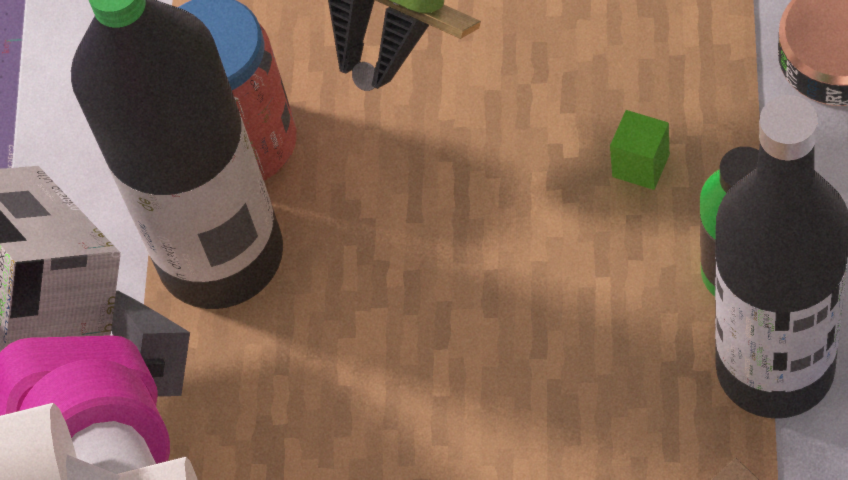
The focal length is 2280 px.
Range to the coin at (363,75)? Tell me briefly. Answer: Along the camera's viewing axis, the coin at (363,75) is 1.48m out.
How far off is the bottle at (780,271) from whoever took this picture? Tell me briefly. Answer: In camera coordinates, the bottle at (780,271) has a depth of 1.27m.
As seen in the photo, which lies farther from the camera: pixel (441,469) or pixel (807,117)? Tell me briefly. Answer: Ranking pixel (441,469) and pixel (807,117) by depth, the farther comes out as pixel (441,469).
